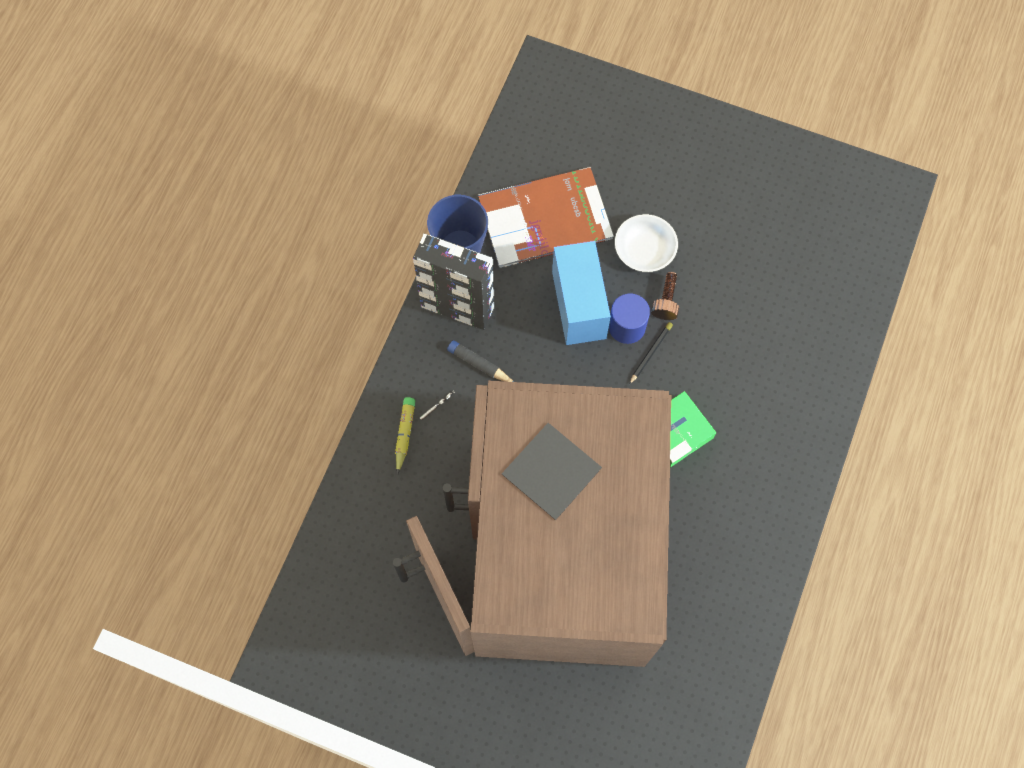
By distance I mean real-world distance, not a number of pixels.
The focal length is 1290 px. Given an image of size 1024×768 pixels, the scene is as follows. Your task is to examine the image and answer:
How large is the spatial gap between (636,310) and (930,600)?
1.097m

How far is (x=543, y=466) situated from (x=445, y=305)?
1.196 feet

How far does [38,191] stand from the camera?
281.3 centimetres

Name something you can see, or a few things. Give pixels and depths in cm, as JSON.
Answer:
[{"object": "marker", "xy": [477, 361], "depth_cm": 182.9}, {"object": "bowl", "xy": [646, 243], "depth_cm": 190.4}]

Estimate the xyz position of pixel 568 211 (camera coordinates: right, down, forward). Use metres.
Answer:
(0.084, -0.256, 1.914)

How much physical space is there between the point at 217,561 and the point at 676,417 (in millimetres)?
1149

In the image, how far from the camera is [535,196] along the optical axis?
6.307 feet

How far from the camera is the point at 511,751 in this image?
167.1cm

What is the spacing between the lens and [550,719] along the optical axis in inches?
66.31

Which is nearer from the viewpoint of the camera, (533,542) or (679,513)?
(533,542)

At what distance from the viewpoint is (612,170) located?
76.68 inches

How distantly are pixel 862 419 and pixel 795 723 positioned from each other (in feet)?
2.070

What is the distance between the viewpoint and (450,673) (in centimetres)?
170.3

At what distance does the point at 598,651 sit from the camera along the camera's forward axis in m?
1.592

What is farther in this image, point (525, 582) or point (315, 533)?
point (315, 533)

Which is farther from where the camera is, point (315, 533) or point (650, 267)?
point (650, 267)

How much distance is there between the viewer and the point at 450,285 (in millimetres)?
1751

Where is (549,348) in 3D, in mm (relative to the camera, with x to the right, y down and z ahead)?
(54, -51, 1854)
